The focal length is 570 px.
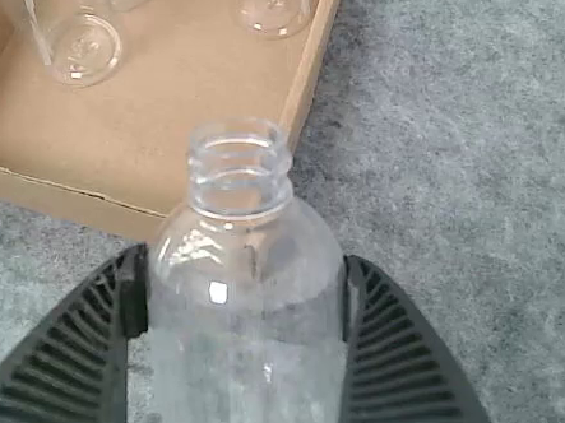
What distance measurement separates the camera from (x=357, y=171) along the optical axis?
263 mm

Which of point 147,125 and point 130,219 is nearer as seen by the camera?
point 130,219

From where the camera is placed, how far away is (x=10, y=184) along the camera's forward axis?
0.723ft

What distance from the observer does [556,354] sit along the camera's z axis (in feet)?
0.777

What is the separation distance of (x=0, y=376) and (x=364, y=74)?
229mm

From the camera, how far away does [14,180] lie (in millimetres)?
215

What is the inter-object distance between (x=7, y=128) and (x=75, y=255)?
75 mm

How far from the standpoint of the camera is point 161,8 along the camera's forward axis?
292 mm

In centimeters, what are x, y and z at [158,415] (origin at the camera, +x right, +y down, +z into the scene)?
(-4.7, 7.8, 22.2)

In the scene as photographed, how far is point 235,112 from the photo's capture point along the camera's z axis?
0.271 metres

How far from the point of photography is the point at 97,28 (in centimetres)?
28.4

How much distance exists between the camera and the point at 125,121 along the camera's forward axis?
268mm

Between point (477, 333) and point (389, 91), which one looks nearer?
point (477, 333)

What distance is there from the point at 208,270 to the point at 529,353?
0.547 feet

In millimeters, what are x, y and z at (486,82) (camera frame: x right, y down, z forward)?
(98, -63, 282)

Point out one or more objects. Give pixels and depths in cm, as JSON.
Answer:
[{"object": "uncapped bottle", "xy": [239, 208], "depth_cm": 12.1}]

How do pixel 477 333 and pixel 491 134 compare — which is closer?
pixel 477 333

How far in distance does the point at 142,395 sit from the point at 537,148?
0.203m
